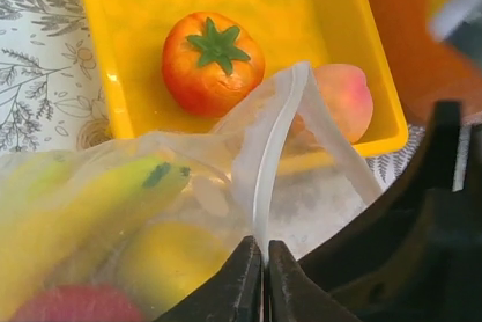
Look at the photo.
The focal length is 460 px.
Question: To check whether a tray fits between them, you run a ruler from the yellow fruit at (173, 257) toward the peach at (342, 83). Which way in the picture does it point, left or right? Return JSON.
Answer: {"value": "right"}

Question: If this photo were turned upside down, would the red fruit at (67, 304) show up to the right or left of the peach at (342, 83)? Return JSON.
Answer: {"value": "right"}

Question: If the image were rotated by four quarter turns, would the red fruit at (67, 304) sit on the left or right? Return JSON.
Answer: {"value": "left"}

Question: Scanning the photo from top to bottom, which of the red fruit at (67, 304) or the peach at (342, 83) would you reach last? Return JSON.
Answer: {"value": "the red fruit"}

